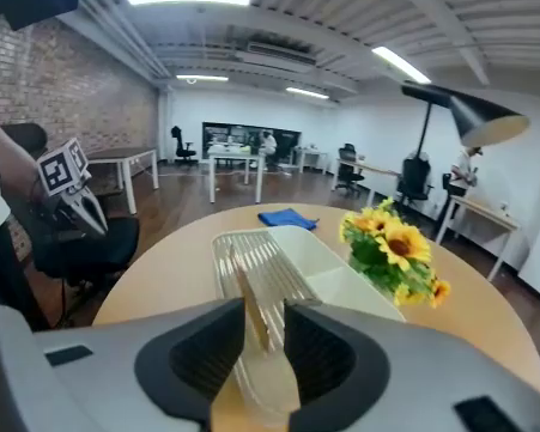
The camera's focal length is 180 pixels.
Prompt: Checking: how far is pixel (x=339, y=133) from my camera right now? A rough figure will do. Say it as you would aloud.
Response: Four hundred eighty-one centimetres

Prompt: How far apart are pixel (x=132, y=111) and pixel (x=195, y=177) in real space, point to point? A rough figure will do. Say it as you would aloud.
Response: Two hundred three centimetres

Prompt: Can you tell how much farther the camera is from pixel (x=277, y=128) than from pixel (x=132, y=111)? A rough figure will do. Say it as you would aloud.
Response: Two hundred forty-four centimetres

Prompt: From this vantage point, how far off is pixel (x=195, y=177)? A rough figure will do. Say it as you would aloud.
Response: Three hundred seventy-one centimetres

